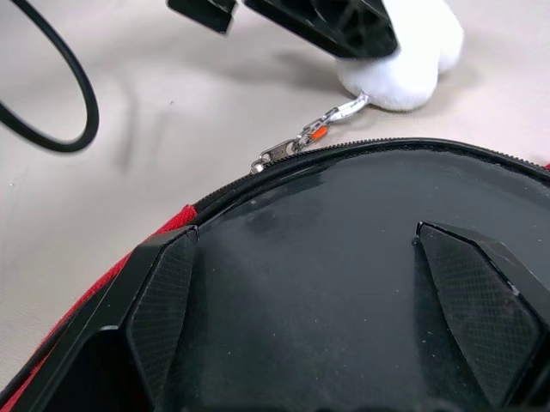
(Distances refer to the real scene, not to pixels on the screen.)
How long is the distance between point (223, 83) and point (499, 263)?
0.507ft

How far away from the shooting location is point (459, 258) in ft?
0.26

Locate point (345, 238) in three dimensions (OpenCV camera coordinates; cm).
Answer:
(2.4, 1.0, 10.8)

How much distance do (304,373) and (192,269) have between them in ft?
0.14

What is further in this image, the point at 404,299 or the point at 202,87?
the point at 202,87

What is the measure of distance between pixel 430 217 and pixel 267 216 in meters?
0.05

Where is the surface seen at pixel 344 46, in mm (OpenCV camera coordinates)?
(31, -66, 139)

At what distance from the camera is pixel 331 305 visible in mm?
96

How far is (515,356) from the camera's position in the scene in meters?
0.06

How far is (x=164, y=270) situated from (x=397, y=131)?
116mm

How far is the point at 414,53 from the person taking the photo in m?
0.14

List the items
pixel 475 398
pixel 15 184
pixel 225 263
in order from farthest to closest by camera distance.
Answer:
pixel 15 184 > pixel 225 263 > pixel 475 398

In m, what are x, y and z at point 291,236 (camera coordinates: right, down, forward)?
(0.007, 0.010, 0.110)

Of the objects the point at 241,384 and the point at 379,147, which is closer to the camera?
the point at 241,384

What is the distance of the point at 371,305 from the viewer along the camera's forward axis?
9.5 cm

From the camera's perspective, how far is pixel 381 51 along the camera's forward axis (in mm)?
140

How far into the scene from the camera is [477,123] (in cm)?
14.5

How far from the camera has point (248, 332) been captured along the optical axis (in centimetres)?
9.3

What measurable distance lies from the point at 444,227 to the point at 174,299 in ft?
0.24

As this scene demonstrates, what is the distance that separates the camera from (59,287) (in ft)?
0.39

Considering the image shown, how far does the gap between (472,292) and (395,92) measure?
10.2 centimetres

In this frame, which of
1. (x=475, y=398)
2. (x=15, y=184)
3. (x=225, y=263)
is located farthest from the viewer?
(x=15, y=184)
